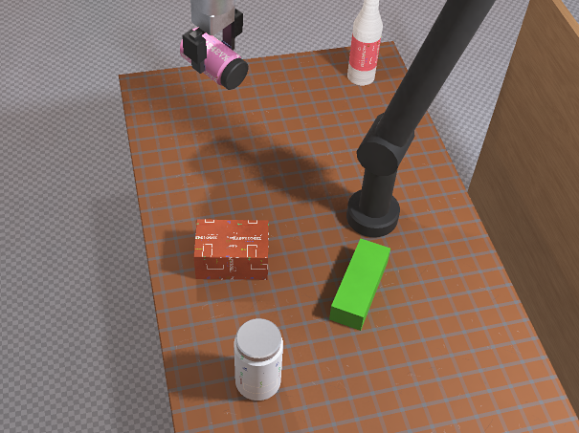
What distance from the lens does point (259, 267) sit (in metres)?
1.352

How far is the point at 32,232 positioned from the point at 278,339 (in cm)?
135.5

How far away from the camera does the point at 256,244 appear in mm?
1348

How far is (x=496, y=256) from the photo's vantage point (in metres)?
1.433

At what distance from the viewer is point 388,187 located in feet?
4.508

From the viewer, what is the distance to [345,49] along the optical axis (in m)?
1.783

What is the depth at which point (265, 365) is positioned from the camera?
45.21 inches

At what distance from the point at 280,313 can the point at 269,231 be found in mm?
175

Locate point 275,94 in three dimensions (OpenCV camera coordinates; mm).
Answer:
(-30, -260, 1682)

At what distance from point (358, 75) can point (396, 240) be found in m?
0.424

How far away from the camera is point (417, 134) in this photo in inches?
63.87

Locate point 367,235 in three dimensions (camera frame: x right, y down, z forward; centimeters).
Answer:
(14.3, 3.5, 144.4)

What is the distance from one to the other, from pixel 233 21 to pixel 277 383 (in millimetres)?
585

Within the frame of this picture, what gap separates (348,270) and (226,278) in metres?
0.214

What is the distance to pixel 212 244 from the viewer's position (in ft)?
4.413

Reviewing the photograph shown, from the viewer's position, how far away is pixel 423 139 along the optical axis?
161.4cm

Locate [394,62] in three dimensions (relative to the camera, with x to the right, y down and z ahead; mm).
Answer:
(234, -343, 1761)
